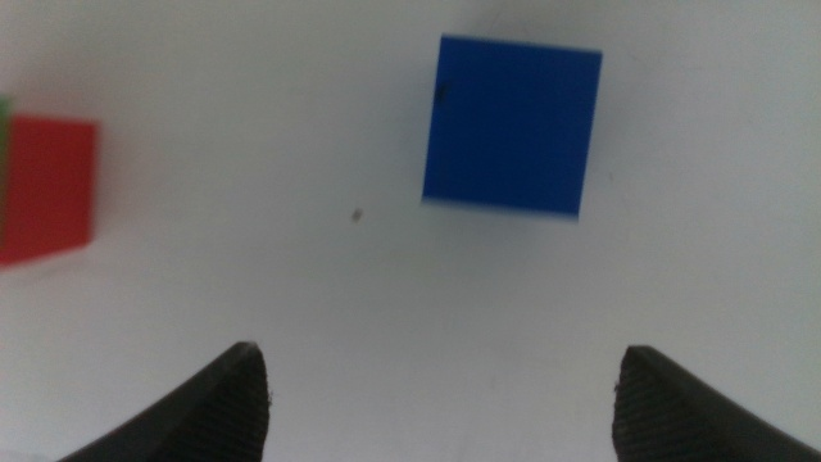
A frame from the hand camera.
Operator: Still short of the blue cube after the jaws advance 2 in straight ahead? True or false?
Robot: True
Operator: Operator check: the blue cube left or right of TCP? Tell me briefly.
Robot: Confirmed: right.
